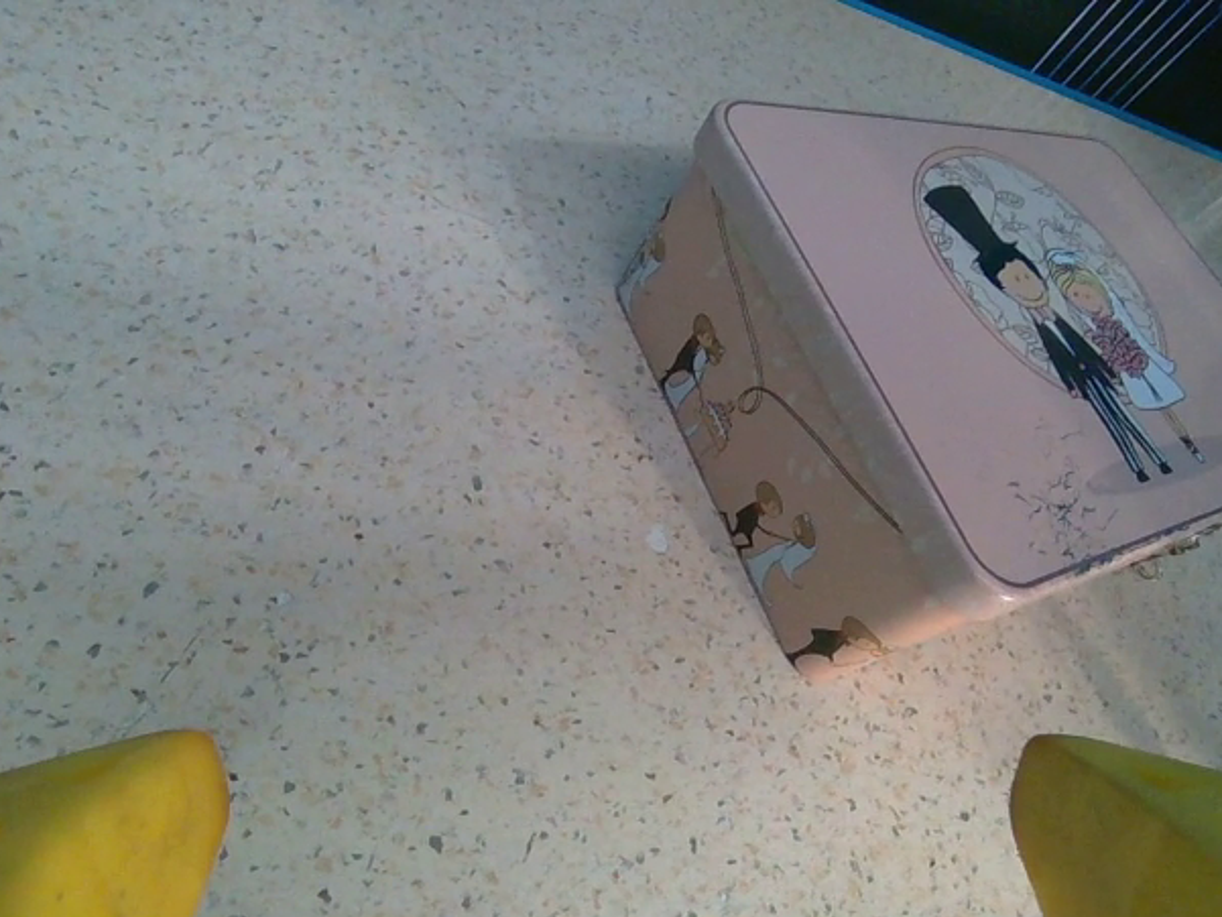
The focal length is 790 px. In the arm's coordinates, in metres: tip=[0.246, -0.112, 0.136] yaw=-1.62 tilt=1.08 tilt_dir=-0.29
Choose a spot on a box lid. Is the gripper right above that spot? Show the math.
Box lid: at (1031, 356)
Where the gripper would land: (404, 873)
Error right in the image ≈ 0.160 m
Error up in the image ≈ 0.150 m
Image right, in the arm's axes = (cos(yaw), sin(yaw)) = (cos(-1.62), sin(-1.62)) = (-0.049, -0.999)
Image up, in the arm's axes = (-sin(yaw), cos(yaw)) = (0.999, -0.049)
Move = error right × image right + error up × image up = 0.160 × (-0.049, -0.999) + 0.150 × (0.999, -0.049) = (0.142, -0.167) m
Target = tip + move = (0.246, -0.112) + (0.142, -0.167) = (0.388, -0.279) m
Distance to move = √(0.142² + (-0.167)²) = 0.219 m
Lined up (within 0.02 m)? 0.219 ≥ 0.02, so no
